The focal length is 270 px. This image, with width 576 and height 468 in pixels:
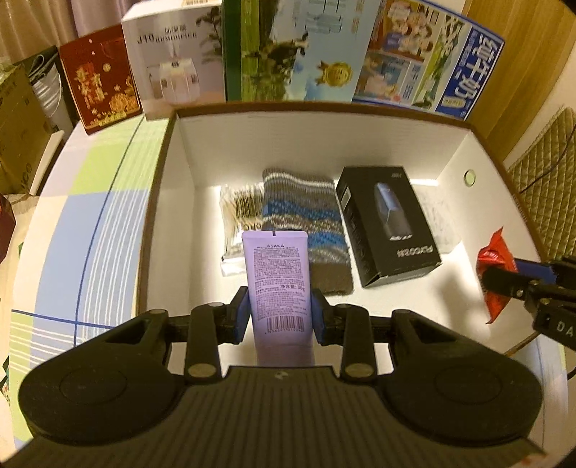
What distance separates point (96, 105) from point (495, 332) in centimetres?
64.3

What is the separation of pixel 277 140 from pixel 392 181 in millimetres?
134

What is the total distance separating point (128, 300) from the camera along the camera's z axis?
9.25 inches

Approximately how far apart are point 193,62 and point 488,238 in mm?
441

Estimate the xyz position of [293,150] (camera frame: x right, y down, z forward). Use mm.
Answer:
(13, -81, 274)

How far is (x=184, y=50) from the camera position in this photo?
281 mm

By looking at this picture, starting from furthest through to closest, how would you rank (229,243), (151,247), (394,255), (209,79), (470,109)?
(470,109) → (209,79) → (229,243) → (394,255) → (151,247)

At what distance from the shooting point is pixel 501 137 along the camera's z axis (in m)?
0.634

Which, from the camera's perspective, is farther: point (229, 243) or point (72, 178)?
point (72, 178)

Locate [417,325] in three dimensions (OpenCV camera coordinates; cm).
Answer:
(4.9, 3.5, 8.4)

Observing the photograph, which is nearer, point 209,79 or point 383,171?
point 383,171

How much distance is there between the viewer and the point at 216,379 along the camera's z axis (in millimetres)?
57

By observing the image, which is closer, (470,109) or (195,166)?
(195,166)

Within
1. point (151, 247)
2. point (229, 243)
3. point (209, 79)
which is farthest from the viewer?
point (209, 79)

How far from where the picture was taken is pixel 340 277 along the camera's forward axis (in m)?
0.243

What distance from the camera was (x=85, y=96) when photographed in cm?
29.3

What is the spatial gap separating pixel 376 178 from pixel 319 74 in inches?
7.55

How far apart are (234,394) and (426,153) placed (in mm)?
335

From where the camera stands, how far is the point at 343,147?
27.6 centimetres

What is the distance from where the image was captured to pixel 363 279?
0.257 m

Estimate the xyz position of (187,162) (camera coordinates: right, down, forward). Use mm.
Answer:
(-99, -68, 265)

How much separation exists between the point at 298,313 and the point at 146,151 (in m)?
0.323

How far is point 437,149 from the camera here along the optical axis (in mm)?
286
